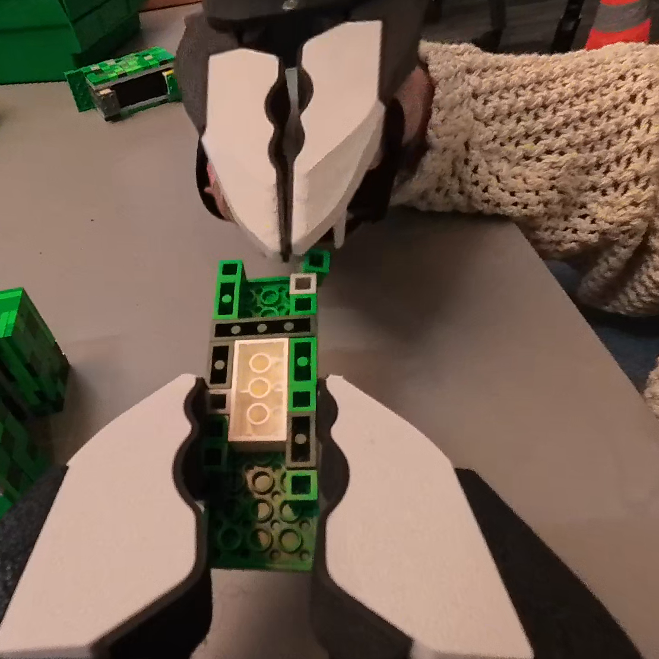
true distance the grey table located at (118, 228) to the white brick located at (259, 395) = 9.7 in
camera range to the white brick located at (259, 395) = 5.2 in
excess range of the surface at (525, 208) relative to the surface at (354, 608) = 9.7 in
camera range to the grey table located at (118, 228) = 12.8 in
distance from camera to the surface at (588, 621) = 2.6 in
